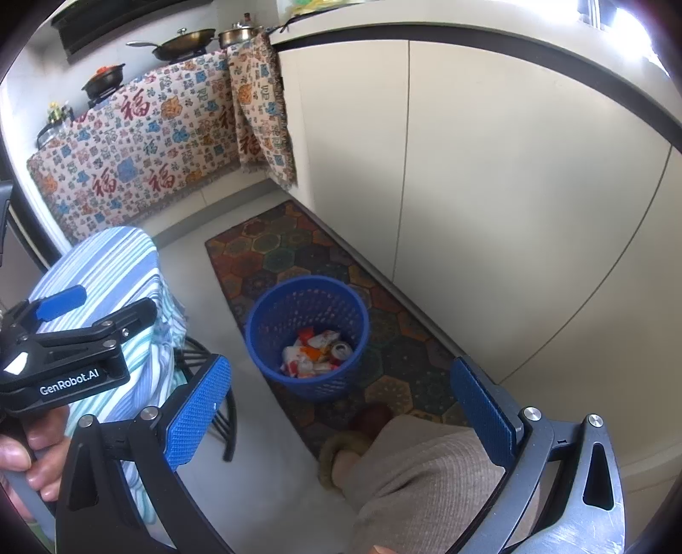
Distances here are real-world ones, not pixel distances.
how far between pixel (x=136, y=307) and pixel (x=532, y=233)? 470 millimetres.
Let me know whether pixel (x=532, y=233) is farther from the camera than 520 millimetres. Nope.
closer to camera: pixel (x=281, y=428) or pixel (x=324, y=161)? Pixel (x=281, y=428).
